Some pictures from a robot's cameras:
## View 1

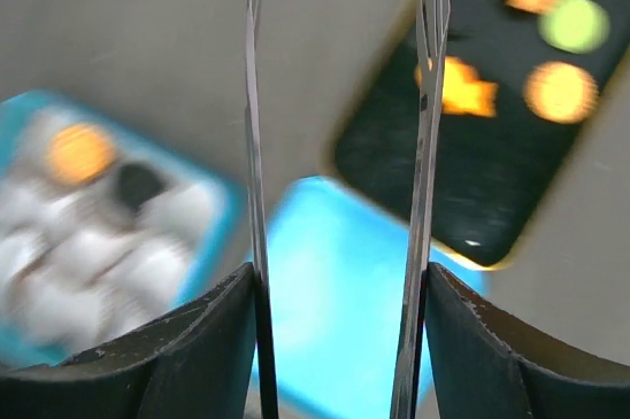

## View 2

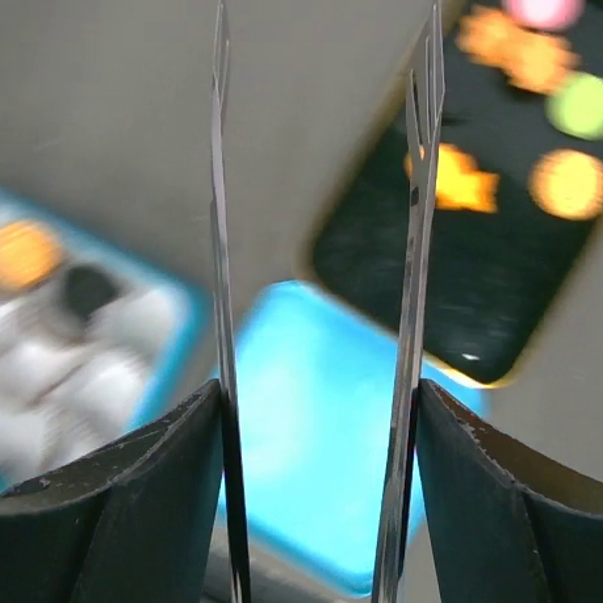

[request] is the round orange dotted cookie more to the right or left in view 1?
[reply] Left.
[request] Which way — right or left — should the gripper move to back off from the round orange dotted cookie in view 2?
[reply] Right.
